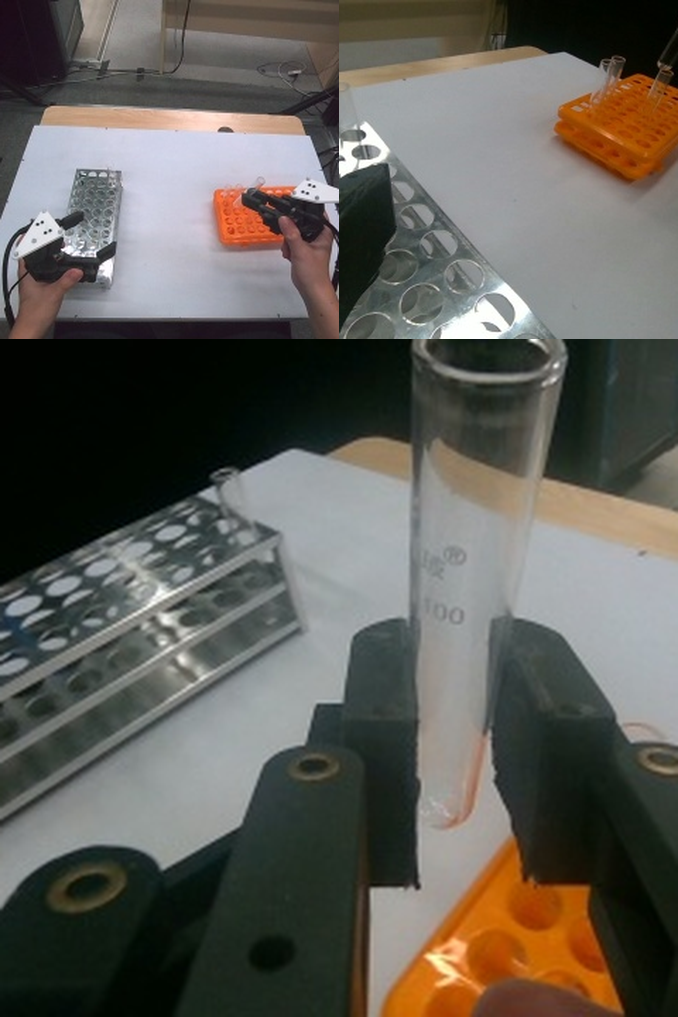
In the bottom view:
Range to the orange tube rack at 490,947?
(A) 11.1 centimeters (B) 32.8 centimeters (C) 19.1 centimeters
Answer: (C)
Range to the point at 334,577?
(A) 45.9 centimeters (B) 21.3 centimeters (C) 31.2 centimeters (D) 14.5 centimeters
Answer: (A)
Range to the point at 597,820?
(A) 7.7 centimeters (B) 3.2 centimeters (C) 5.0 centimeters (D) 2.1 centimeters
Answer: (A)
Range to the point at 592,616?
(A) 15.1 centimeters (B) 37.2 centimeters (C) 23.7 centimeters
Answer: (B)
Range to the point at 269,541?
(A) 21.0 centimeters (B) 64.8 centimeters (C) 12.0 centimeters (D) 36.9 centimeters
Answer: (D)
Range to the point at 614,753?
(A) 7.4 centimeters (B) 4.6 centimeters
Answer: (A)
